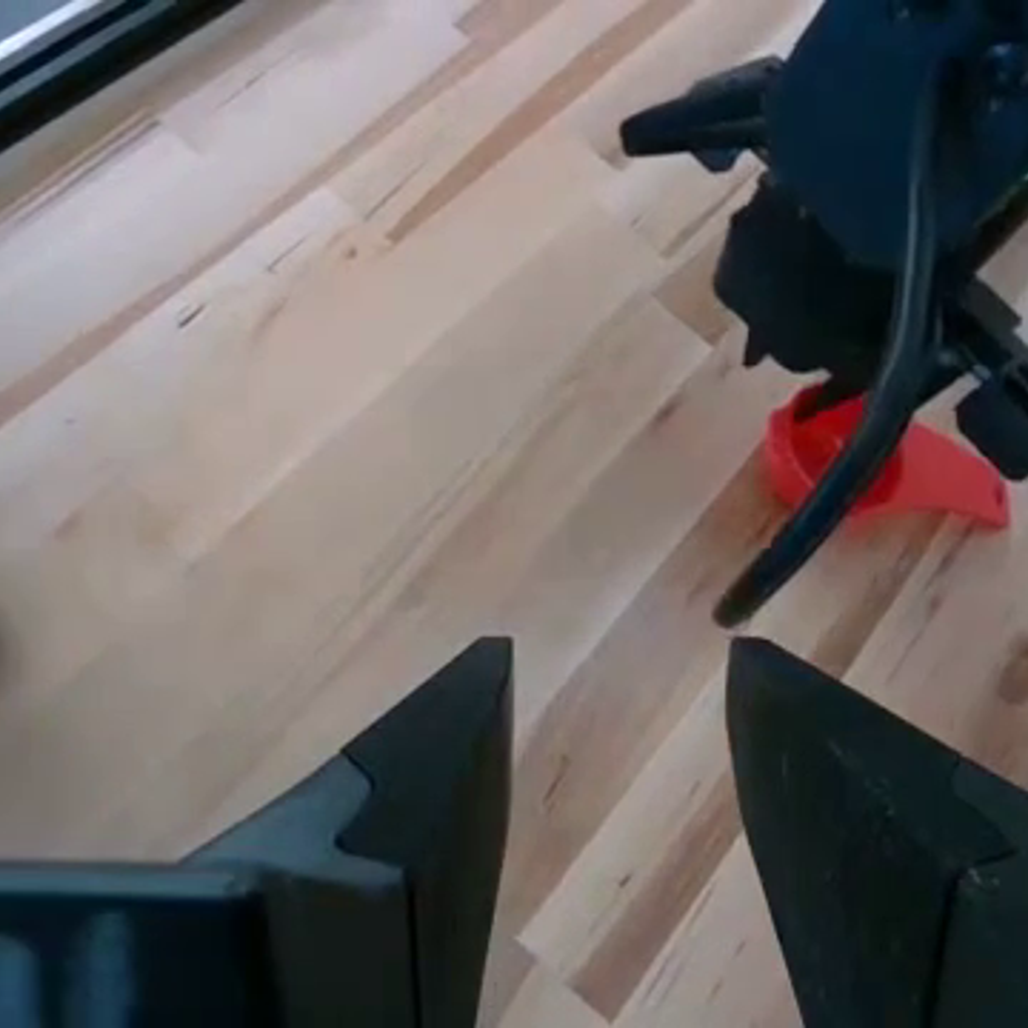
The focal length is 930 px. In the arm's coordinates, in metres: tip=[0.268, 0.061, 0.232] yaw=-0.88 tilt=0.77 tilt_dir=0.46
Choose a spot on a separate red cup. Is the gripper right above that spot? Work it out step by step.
Separate red cup: pixel (938, 481)
Where the gripper would land: (433, 834)
Error right in the picture ≈ 0.211 m
Error up in the picture ≈ 0.146 m
Picture right, in the arm's axes = (cos(yaw), sin(yaw)) = (cos(-0.88), sin(-0.88)) = (0.637, -0.771)
Picture up, in the arm's axes = (-sin(yaw), cos(yaw)) = (0.771, 0.637)
Move = error right · picture right + error up · picture up = 0.211 · (0.637, -0.771) + 0.146 · (0.771, 0.637) = (0.247, -0.070) m
Goal = tip + move = (0.268, 0.061) + (0.247, -0.070) = (0.515, -0.009) m
Distance to move = √(0.247² + (-0.070)²) = 0.257 m
Lined up (within 0.02 m)? 0.257 ≥ 0.02, so no
